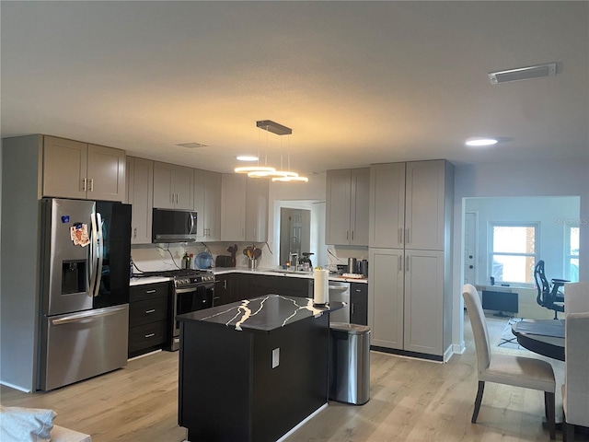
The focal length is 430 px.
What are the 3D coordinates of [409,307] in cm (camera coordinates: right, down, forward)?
(138, 102, 518)

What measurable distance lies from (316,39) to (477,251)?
7.45 meters

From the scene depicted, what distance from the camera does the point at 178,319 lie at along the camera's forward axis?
304 cm

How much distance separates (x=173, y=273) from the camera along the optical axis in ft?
18.8

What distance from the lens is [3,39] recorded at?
190 cm

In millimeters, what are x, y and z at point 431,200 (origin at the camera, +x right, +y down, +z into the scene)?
(1588, -241, 5051)

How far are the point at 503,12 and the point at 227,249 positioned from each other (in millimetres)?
5954

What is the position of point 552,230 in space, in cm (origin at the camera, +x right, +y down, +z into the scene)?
(454, 17, 764)

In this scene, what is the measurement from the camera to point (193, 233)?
6.07m

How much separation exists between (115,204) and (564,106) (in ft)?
13.0

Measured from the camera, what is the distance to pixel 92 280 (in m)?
4.21

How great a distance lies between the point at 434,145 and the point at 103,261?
3.43 metres

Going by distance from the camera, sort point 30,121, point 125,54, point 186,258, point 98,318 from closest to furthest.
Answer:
point 125,54 < point 30,121 < point 98,318 < point 186,258

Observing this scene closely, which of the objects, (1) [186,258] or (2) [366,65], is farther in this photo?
(1) [186,258]

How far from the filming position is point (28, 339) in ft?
13.0

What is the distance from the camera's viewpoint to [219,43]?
191 cm

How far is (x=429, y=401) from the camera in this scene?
153 inches

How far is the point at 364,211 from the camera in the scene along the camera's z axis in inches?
229

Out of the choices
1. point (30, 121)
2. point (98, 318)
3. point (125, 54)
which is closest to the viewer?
point (125, 54)

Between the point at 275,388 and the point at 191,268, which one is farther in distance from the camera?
the point at 191,268

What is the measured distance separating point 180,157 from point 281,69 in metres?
3.19

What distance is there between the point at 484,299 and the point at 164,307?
571cm

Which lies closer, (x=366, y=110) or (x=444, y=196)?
(x=366, y=110)
